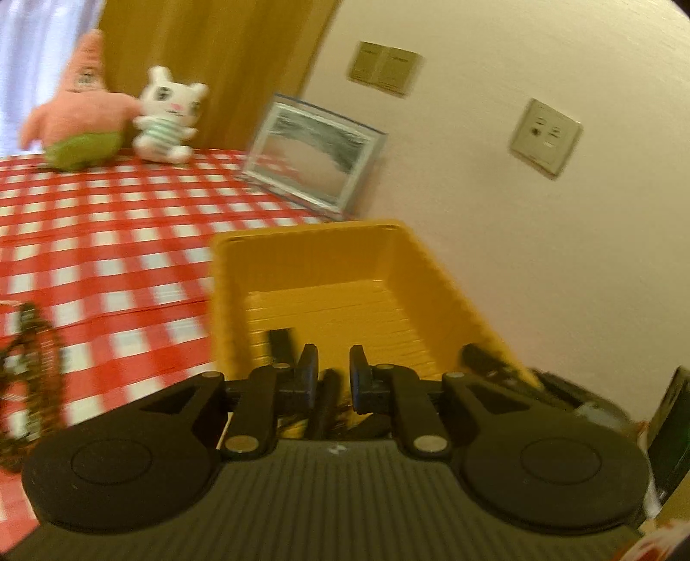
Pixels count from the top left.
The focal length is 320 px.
Camera-to-point at (302, 340) range?
Answer:
It's 29.1 centimetres away.
Farther one, the point at (535, 180) or the point at (81, 275)?
Answer:
The point at (535, 180) sits farther back.
What's the distance from my viewpoint to the point at (123, 45)?
Answer:
It's 37.1 centimetres away.
What's the depth to the point at (560, 278)?
Answer:
About 34.5 centimetres.
What's the 3D distance the point at (302, 340) to the point at (81, 275)?
Answer:
Best guess: 23.7 centimetres.
Give me the depth of the point at (302, 340).
Answer:
Somewhere near 29.1 centimetres.
